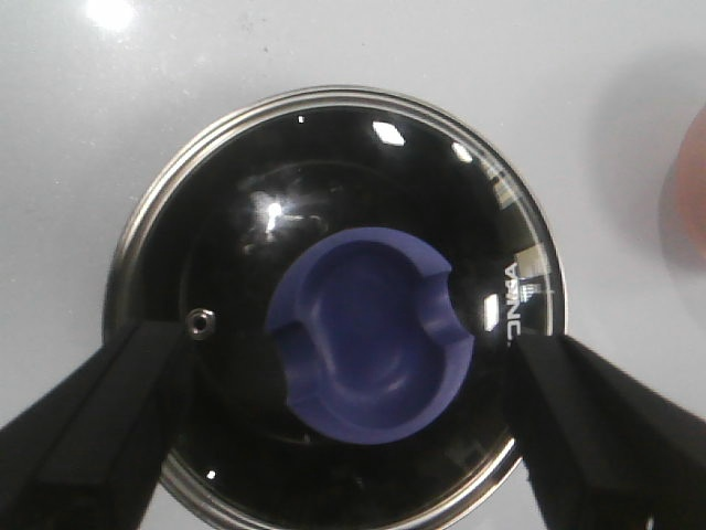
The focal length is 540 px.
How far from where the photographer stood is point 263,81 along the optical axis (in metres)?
0.29

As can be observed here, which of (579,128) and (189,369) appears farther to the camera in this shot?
(579,128)

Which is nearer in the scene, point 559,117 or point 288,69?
point 288,69

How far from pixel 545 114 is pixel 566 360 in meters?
0.25

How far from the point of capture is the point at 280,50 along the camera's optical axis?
29.1cm

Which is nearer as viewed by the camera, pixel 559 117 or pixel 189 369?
pixel 189 369

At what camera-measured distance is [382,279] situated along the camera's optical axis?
0.16 meters

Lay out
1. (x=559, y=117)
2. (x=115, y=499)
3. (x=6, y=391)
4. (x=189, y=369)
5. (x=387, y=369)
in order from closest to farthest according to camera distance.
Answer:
(x=115, y=499)
(x=189, y=369)
(x=387, y=369)
(x=6, y=391)
(x=559, y=117)

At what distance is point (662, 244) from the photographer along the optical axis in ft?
1.05

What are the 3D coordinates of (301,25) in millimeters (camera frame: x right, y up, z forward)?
(-28, 116, 293)

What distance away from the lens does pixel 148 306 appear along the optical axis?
8.10 inches

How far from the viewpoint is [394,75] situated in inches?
11.82

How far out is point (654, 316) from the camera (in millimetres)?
319

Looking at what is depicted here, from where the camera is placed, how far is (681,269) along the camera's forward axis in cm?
32.3

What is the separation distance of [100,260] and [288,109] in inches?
5.44

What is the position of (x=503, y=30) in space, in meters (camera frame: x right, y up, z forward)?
(0.086, 0.120, 0.312)

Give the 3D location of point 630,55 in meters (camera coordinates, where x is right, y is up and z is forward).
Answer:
(0.164, 0.110, 0.325)

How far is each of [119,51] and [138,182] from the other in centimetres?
6.8

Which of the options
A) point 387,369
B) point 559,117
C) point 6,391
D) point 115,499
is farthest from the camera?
point 559,117

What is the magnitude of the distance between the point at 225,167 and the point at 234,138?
1.6 cm

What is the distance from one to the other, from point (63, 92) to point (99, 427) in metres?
0.25

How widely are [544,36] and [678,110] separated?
0.09 m

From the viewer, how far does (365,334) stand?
0.15m
